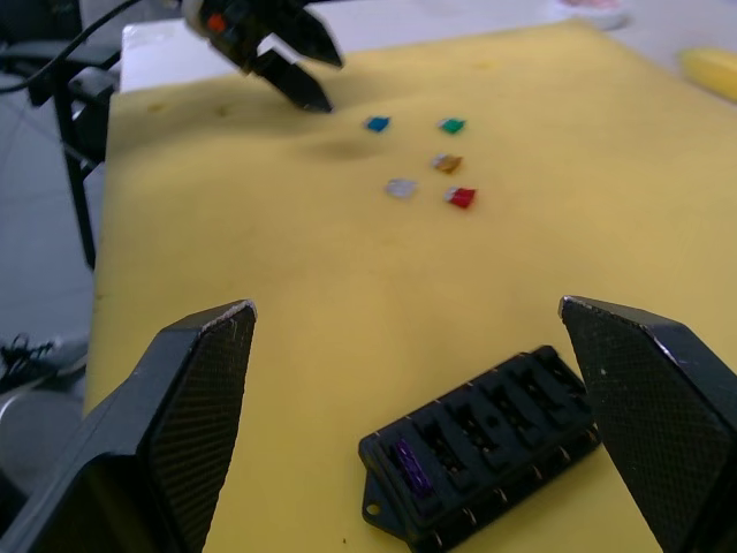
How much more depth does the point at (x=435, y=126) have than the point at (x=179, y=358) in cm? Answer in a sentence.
Taking the point at (x=179, y=358) as the reference, the point at (x=435, y=126) is farther away by 31.9 cm.

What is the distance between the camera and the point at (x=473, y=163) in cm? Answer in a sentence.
The point at (x=473, y=163) has a depth from the camera of 35.4 cm.

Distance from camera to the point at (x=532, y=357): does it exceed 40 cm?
Nope

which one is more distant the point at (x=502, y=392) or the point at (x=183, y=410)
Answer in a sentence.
In this photo, of the point at (x=502, y=392) and the point at (x=183, y=410), the more distant one is the point at (x=502, y=392).

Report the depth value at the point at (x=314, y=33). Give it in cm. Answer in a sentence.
Along the camera's viewing axis, the point at (x=314, y=33) is 37.2 cm out.

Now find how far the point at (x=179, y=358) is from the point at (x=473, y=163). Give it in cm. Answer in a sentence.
Measured point to point, the point at (x=473, y=163) and the point at (x=179, y=358) are 32.2 cm apart.

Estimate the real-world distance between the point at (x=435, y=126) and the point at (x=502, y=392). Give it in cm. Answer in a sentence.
Measured in 3D, the distance from the point at (x=435, y=126) to the point at (x=502, y=392) is 26.0 cm.

